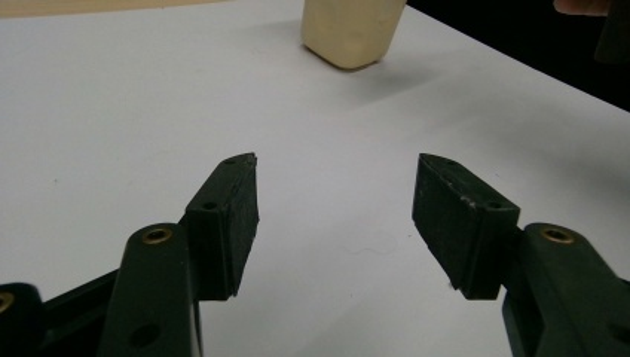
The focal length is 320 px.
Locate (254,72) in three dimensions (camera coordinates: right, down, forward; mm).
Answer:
(-58, -102, 310)

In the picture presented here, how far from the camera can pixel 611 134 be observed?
0.36 m

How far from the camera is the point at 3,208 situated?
0.17 m

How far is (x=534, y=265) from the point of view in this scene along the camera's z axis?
6.6 centimetres

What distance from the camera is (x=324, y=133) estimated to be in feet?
0.86

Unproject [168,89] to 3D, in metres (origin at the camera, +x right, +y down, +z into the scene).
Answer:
(-0.121, -0.073, 0.265)

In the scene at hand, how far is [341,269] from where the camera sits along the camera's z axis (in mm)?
179

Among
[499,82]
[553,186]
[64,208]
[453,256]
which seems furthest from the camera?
[499,82]

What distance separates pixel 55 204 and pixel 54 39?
7.90 inches

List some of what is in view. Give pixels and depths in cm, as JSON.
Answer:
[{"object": "cream square cup", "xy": [351, 29], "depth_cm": 30.5}]

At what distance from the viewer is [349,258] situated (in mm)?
185

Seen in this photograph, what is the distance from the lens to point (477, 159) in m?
0.28

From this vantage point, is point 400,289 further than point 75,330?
Yes

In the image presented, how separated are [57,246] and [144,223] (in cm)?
4.0

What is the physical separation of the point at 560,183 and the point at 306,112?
8.93 inches

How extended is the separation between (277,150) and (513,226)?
180 millimetres

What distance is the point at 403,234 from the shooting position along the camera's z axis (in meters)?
0.20

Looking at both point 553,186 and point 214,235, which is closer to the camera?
point 214,235
